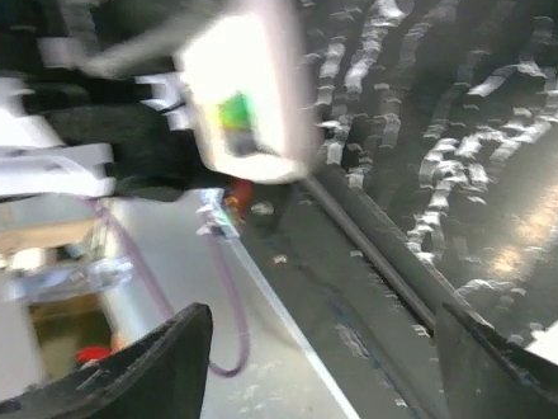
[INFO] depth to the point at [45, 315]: 341.8 cm.
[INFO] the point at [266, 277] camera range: 53.8 cm.
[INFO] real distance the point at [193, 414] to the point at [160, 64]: 11.5 cm.
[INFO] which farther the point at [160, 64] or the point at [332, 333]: The point at [332, 333].
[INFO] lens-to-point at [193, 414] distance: 12.3 cm.
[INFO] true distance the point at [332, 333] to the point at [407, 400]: 9.7 cm.
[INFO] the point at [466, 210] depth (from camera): 33.1 cm.
